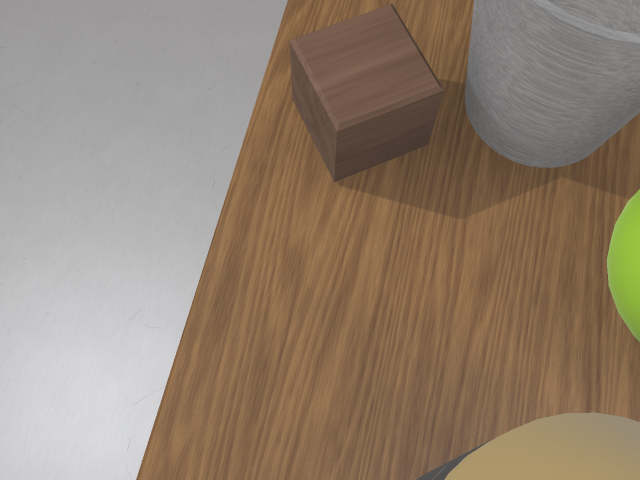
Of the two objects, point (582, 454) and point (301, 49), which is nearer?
point (582, 454)

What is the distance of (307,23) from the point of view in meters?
0.30

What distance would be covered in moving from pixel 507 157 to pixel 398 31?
0.07 meters

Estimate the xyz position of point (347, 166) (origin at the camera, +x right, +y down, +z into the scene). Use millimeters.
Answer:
(10, -27, 261)

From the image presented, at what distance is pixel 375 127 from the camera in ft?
0.80

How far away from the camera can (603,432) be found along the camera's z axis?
0.11 meters

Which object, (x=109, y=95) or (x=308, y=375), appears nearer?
(x=308, y=375)

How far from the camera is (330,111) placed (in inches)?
9.29

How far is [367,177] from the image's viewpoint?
0.27 m

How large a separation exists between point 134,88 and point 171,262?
1.005ft

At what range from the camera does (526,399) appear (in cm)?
24.0

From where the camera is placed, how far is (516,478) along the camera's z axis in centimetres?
10.5

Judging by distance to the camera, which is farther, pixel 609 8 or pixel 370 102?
pixel 609 8

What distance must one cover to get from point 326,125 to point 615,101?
0.09m

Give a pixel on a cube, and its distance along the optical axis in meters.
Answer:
(364, 91), 0.238 meters

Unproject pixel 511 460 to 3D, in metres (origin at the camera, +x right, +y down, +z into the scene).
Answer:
(0.030, 0.034, 0.110)

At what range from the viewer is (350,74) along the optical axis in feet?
0.79

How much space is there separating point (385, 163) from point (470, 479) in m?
0.17
